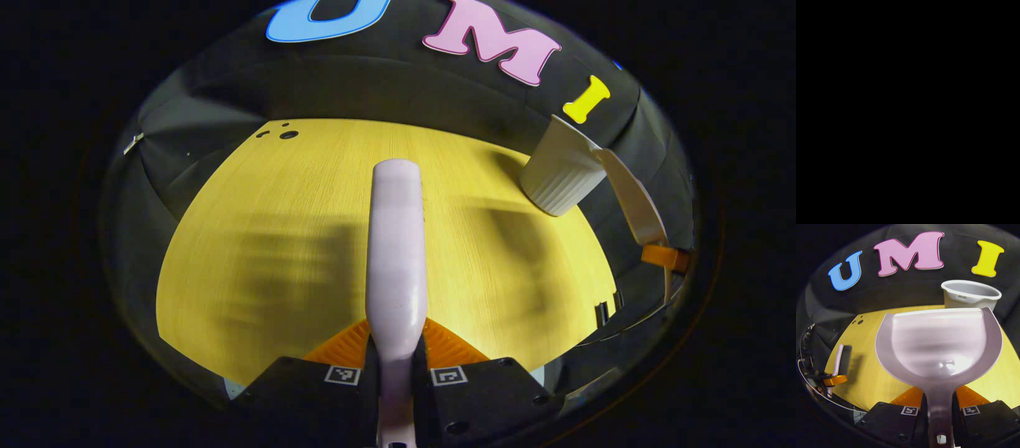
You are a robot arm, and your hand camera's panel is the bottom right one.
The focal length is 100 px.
**is the camera less than 9.2 cm away from the dustpan at (939, 348)
[a] Yes
[b] No**
[b]

**Could you figure out which of the point at (903, 355) and the point at (950, 266) is farther away?
[a] the point at (903, 355)
[b] the point at (950, 266)**
[b]

**how about the point at (915, 325), is it farther than 40 cm from the camera
[a] Yes
[b] No**
[b]

**Quick one: depth of the point at (986, 404)?
[a] 2.4 cm
[b] 8.1 cm
[c] 4.4 cm**
[c]

**Any idea how far the point at (915, 378) is from the dustpan at (939, 348)?
[a] 6.7 cm
[b] 3.1 cm**
[a]

**depth from camera for the point at (915, 378)
[a] 8.2 cm
[b] 21.8 cm
[c] 5.0 cm
[d] 13.4 cm**
[d]

**checking depth order, the point at (959, 378) or the point at (994, 392) nearer the camera?
[a] the point at (994, 392)
[b] the point at (959, 378)**
[b]

**Based on this photo, what's the distance between the point at (959, 378) and the point at (986, 404)?
[a] 0.8 cm
[b] 7.1 cm
[c] 3.4 cm
[d] 1.6 cm**
[b]

